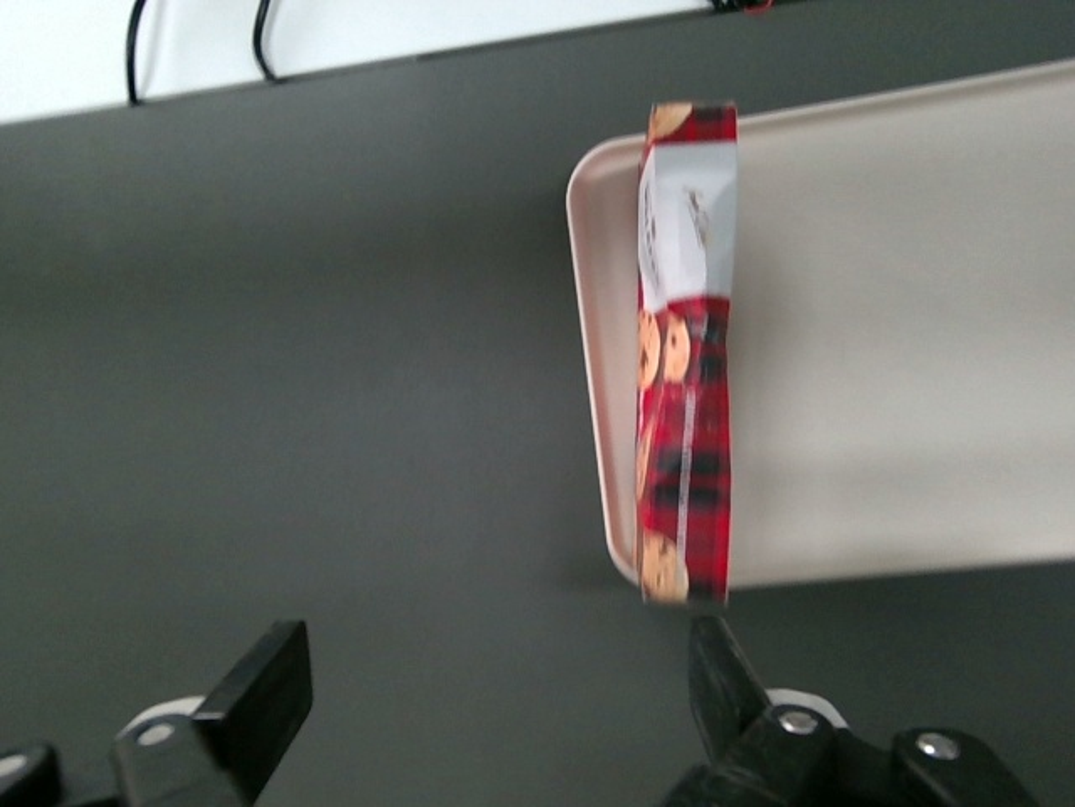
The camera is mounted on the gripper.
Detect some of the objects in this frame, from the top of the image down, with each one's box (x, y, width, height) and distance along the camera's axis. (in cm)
beige plastic tray: [568, 61, 507, 524]; 37.1 cm
red plaid cookie box: [635, 104, 102, 498]; 29.7 cm

